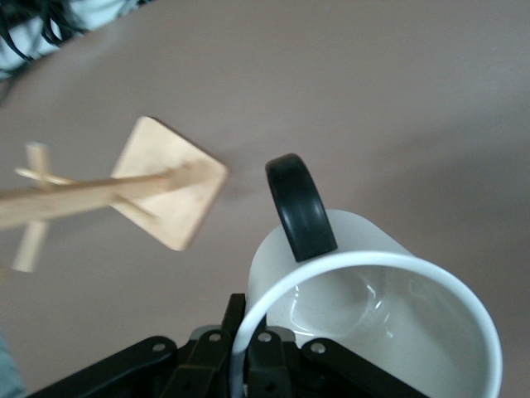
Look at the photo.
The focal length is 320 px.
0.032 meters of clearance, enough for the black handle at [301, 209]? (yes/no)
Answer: yes
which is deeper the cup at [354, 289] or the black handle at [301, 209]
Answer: The cup is deeper.
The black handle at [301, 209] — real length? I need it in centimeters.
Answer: That's around 3.7 centimeters.
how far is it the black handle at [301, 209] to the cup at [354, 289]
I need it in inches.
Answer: Around 4.1 inches, point to point.
